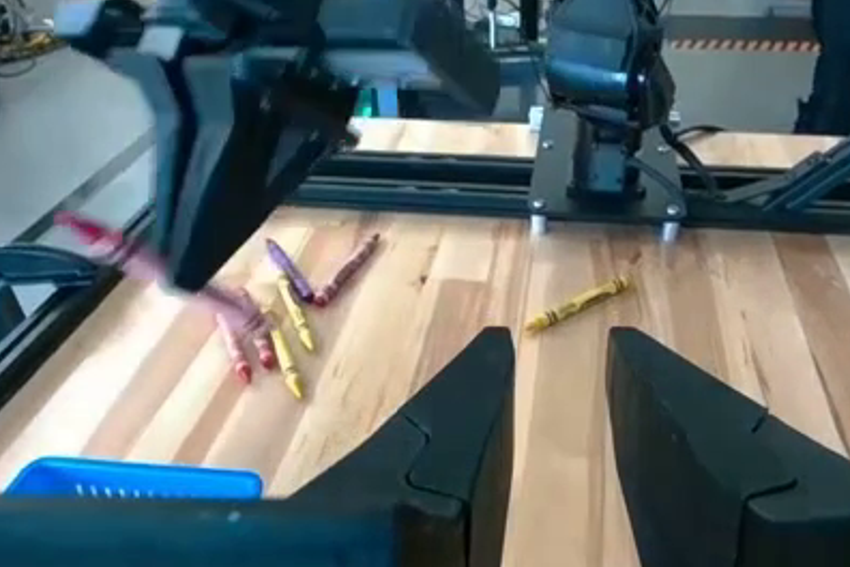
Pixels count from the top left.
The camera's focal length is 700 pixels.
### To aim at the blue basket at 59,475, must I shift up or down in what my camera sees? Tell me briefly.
Down in the wrist-cam view.

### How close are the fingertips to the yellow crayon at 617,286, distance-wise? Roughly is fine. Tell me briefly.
Around 40 centimetres, I'd say.

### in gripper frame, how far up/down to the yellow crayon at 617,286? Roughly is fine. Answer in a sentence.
Go 15 centimetres down.

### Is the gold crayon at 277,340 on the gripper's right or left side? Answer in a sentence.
I'd say left.

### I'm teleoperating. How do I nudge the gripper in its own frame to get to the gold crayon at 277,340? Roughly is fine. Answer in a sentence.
Go 16 centimetres left, 16 centimetres down and 31 centimetres forward.

